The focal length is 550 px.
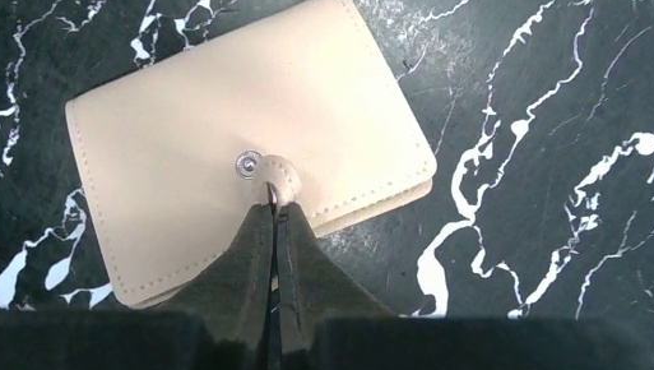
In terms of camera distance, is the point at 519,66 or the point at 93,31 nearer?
the point at 93,31

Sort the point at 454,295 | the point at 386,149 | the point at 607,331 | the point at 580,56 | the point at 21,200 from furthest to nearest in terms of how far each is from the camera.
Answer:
the point at 454,295 > the point at 580,56 > the point at 21,200 > the point at 386,149 > the point at 607,331

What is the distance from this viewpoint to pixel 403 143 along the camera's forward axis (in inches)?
6.81

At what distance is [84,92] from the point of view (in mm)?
192

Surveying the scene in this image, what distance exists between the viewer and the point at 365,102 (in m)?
0.175

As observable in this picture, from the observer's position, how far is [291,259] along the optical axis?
0.103 m

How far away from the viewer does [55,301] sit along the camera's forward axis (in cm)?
21.1

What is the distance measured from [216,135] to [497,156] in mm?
116

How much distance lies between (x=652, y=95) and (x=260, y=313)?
0.213 metres

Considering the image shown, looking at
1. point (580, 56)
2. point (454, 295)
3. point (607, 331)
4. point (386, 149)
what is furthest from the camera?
point (454, 295)

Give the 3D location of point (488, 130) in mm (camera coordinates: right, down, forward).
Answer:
(63, -22, 223)

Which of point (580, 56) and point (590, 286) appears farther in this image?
point (590, 286)

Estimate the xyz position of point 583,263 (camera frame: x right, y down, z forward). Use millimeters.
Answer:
(109, 33, 248)

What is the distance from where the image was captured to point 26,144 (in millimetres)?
193

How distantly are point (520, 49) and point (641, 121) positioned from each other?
62mm

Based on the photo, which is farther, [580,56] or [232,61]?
[580,56]

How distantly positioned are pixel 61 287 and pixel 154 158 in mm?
79

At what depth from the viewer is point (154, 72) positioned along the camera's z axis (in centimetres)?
17.8

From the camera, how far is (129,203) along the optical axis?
0.169m

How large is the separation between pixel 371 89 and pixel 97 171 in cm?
9.1

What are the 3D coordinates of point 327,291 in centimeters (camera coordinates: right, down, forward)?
(0.0, 1.6, 8.8)

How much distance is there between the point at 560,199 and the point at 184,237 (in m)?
0.157

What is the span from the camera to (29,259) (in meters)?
0.206
